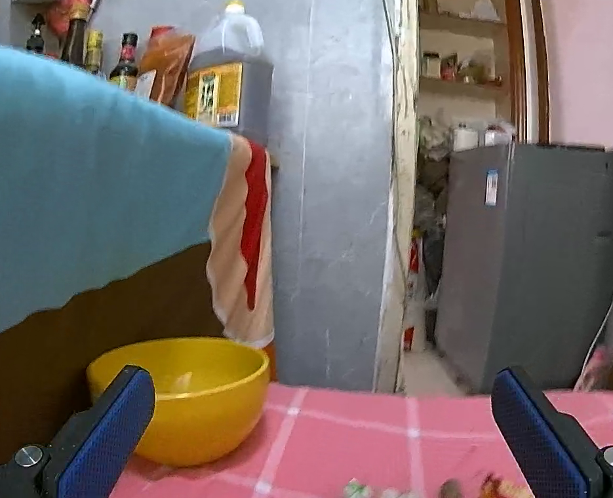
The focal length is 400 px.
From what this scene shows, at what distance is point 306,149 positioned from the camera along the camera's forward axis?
27.91 inches

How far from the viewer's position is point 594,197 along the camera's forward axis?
3.382 feet

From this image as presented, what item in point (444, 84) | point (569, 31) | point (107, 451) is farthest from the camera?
point (444, 84)

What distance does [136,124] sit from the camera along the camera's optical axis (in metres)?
0.202

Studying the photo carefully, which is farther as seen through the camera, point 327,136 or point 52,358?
point 327,136

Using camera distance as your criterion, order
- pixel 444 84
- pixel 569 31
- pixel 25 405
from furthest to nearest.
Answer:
pixel 444 84, pixel 569 31, pixel 25 405

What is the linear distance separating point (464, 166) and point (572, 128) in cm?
62.9

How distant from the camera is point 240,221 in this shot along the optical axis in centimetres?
48.6

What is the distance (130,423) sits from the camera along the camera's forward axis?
90 millimetres

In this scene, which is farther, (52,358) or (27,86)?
(52,358)

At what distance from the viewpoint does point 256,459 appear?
0.262 meters

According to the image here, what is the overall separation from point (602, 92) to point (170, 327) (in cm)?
162.2

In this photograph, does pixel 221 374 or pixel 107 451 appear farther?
pixel 221 374

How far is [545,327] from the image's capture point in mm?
1098

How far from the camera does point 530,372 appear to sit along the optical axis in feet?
3.699

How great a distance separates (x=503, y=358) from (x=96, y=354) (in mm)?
1191

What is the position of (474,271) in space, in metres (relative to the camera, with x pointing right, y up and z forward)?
(0.558, -0.074, 1.252)

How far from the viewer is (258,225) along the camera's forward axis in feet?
1.799

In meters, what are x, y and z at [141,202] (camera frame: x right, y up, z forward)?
(-0.108, 0.031, 0.249)

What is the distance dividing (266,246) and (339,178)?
0.215 meters

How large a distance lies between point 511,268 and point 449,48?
55.52 inches

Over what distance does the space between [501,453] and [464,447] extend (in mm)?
33

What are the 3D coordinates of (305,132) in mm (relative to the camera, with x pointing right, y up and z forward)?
(-3, 209, 704)
